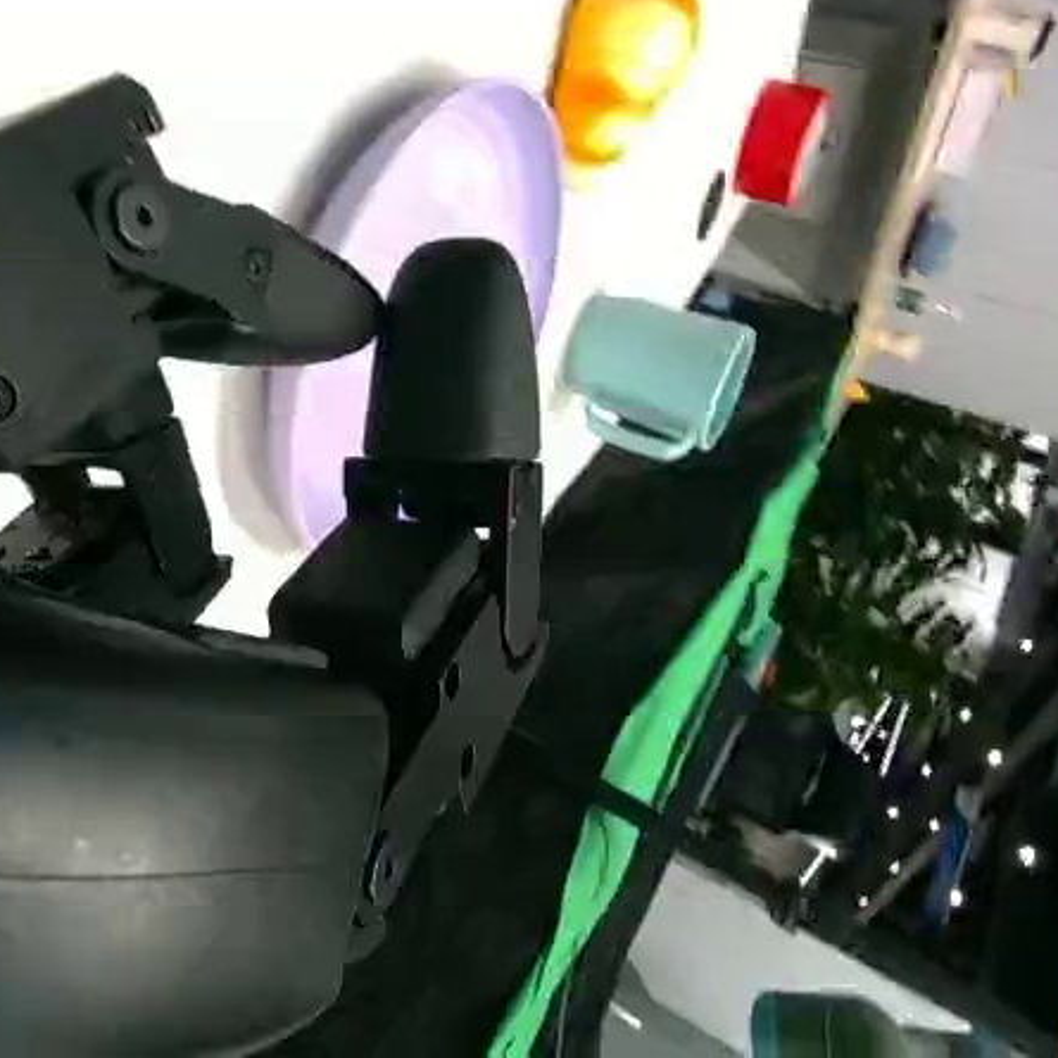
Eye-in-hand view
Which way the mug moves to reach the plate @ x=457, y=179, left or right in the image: left.
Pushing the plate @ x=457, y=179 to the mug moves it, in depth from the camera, farther
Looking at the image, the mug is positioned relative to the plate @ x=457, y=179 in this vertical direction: down.
